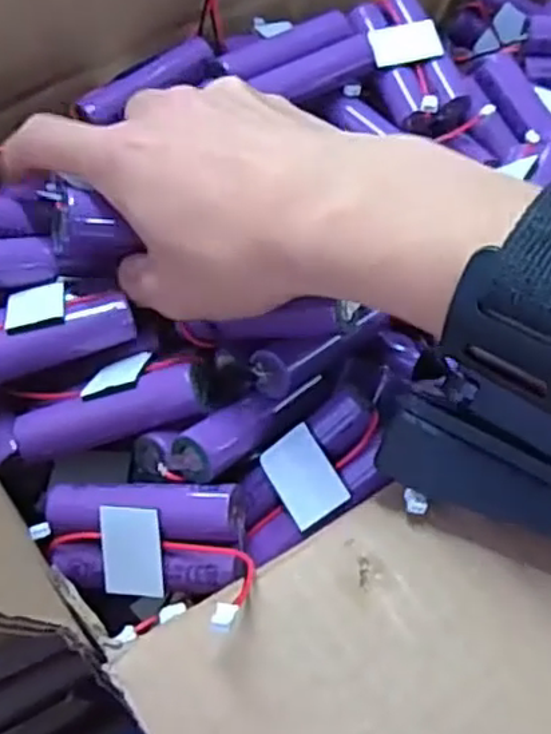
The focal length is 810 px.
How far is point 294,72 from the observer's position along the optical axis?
1.138ft

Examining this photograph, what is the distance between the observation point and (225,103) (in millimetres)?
257

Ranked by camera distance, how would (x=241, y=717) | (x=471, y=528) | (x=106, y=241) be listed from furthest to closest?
1. (x=106, y=241)
2. (x=471, y=528)
3. (x=241, y=717)

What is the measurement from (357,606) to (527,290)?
103 millimetres

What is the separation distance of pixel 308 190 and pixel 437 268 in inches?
1.75

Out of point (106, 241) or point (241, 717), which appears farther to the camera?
point (106, 241)

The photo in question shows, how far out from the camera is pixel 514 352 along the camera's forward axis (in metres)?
0.186

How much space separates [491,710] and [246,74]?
264mm

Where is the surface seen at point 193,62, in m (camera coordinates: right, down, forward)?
(-0.037, -0.137, 0.359)

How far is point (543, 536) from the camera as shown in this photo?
224mm

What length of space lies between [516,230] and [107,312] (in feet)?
0.525

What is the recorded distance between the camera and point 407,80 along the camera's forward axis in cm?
36.9

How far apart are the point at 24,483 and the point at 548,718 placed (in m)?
0.188

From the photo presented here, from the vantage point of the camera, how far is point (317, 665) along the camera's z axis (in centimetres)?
21.9

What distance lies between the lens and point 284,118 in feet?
0.800

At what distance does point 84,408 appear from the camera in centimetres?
27.4

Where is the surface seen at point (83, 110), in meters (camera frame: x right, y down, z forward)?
(-0.083, -0.111, 0.343)

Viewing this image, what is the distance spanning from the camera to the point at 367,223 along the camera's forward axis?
0.667ft

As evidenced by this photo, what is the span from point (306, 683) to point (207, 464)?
0.074 metres

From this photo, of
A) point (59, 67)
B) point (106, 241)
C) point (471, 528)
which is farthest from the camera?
point (59, 67)

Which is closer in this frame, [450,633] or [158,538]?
[450,633]

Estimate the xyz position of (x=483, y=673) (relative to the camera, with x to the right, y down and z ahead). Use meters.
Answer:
(0.054, 0.080, 0.214)
